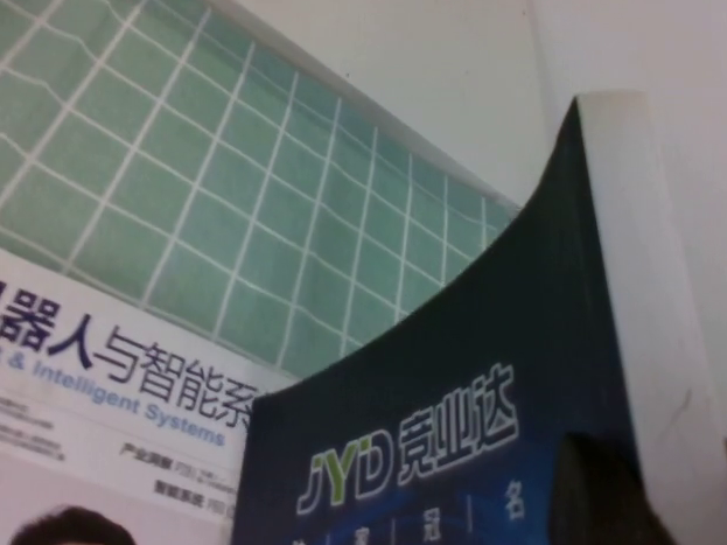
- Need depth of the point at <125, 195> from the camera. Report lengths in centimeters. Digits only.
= 39.8
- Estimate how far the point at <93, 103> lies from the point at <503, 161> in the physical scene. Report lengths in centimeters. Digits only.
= 35.7
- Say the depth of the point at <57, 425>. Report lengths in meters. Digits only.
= 0.304
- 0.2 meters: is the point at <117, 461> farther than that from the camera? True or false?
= true
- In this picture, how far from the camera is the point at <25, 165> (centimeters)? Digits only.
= 36.8
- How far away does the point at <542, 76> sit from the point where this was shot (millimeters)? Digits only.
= 649
